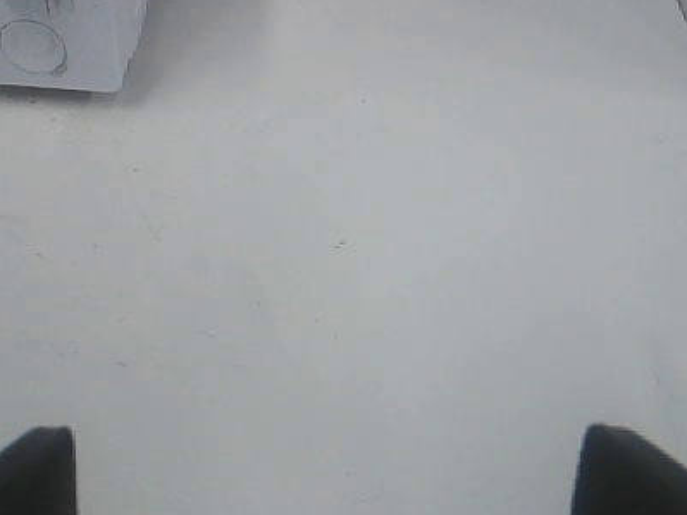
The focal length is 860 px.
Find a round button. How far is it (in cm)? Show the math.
Pixel: (31, 47)
Endpoints: (0, 47), (64, 47)
Apparent span = 64 − 0 = 64 px
Real span ≈ 3.6 cm
Distance = focal length × real span ÷ apparent span = 860 × 3.6 ÷ 64 = 48.4 cm
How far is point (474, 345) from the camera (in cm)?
43.6
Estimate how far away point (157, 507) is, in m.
0.368
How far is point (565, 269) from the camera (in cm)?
47.5
